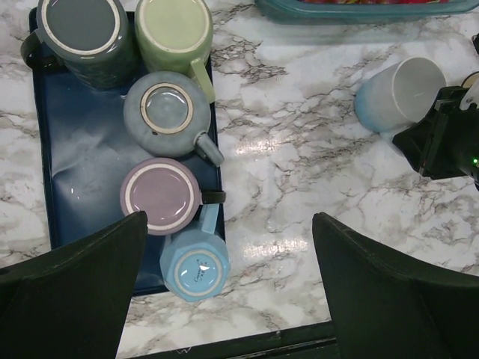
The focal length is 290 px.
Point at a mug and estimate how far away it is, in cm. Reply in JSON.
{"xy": [174, 28], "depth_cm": 30.3}
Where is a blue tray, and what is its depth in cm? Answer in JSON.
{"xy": [88, 149], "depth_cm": 36.8}
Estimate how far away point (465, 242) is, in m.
0.499
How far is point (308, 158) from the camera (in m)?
0.434
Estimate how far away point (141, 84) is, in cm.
30.6
